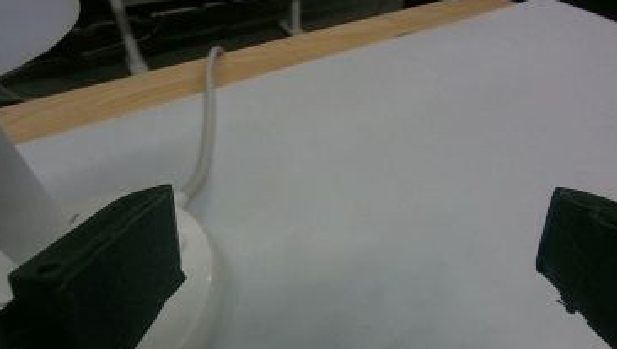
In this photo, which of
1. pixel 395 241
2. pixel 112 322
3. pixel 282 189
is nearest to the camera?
pixel 112 322

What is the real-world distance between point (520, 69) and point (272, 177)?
298 mm

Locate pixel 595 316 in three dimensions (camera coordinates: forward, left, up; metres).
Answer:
(0.069, -0.057, -0.028)

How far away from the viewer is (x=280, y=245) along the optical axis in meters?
0.218

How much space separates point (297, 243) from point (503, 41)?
37.3cm

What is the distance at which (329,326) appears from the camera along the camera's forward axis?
0.603ft

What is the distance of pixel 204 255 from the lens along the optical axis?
0.181 metres

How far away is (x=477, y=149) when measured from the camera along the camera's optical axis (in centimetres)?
28.5

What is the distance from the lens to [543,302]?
0.194m

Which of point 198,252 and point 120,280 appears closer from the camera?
point 120,280

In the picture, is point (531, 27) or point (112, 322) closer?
point (112, 322)

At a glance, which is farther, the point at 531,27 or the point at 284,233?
the point at 531,27

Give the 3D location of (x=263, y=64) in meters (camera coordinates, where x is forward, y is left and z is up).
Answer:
(0.384, 0.046, 0.113)

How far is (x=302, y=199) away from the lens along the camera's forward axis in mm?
244

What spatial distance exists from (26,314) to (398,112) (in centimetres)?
29.8

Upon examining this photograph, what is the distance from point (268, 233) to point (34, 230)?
119 millimetres

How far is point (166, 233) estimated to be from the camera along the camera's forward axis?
8.2cm

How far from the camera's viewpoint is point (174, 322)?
0.157 m

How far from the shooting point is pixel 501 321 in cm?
18.6

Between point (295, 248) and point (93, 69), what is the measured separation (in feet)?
5.454

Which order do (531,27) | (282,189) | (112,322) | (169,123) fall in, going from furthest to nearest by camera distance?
(531,27) → (169,123) → (282,189) → (112,322)

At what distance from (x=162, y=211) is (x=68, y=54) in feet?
5.740

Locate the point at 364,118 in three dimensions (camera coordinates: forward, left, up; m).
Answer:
(0.310, -0.048, 0.047)
